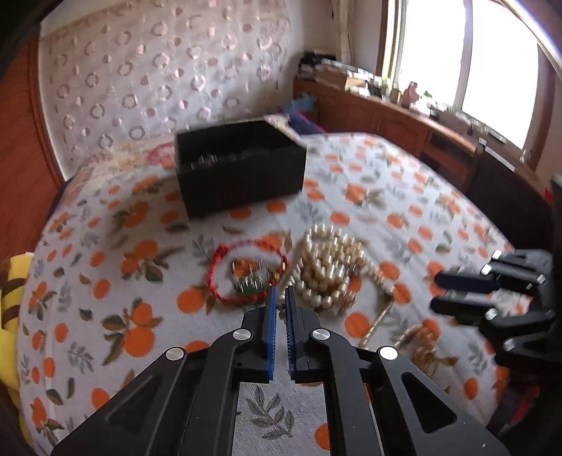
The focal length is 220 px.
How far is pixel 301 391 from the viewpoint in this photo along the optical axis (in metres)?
0.106

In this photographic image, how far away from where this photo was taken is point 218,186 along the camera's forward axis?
19.0 centimetres

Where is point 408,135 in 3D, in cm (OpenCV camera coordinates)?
(80.0, -64.9, 106.7)

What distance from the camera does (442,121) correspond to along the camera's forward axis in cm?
104.9

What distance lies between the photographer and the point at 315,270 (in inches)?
6.12

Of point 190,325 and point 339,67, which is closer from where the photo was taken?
point 190,325

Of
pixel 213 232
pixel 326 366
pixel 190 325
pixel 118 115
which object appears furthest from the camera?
pixel 118 115

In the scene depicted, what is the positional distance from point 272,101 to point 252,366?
2.308 meters

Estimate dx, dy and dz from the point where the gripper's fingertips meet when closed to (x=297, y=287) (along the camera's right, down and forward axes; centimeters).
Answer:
(1.3, 0.1, 2.3)

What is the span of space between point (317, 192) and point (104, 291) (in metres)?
0.247

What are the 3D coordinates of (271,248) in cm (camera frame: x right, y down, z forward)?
(-0.8, 0.8, 18.3)

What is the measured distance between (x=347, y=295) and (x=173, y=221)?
178mm

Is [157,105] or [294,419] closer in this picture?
[294,419]

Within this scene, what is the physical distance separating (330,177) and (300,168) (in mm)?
74

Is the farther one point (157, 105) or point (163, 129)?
point (163, 129)

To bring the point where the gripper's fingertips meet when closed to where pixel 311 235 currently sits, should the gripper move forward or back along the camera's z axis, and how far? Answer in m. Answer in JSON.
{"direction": "forward", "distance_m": 0.061}

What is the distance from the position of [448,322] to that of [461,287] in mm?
39

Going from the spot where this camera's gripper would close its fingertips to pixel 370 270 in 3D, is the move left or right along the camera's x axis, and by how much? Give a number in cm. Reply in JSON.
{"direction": "right", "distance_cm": 7.6}

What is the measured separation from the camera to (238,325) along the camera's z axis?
5.35 inches

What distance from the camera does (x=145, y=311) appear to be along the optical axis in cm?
13.4

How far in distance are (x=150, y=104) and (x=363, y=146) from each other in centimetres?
191.7

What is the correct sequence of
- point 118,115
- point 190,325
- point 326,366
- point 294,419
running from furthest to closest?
point 118,115 > point 190,325 > point 294,419 > point 326,366

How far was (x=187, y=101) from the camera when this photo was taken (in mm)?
1531

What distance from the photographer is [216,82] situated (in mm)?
1531

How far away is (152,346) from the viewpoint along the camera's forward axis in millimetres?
117

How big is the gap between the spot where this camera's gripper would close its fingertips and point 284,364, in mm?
45

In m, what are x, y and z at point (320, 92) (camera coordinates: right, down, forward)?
(0.357, -1.309, 1.589)
